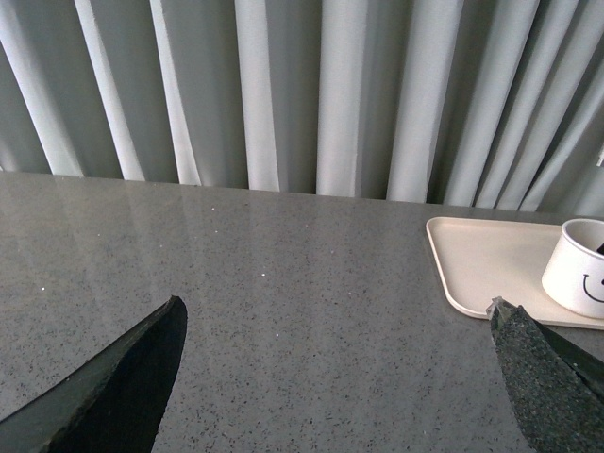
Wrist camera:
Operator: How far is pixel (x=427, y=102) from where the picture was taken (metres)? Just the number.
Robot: 0.578
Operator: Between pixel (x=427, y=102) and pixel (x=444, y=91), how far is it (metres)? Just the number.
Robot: 0.027
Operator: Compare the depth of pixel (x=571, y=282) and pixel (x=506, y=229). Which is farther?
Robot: pixel (x=506, y=229)
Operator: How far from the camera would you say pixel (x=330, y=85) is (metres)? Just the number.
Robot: 0.585
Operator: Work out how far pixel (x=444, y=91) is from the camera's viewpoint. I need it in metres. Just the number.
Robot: 0.568
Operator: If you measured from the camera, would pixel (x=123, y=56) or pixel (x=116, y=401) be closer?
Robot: pixel (x=116, y=401)
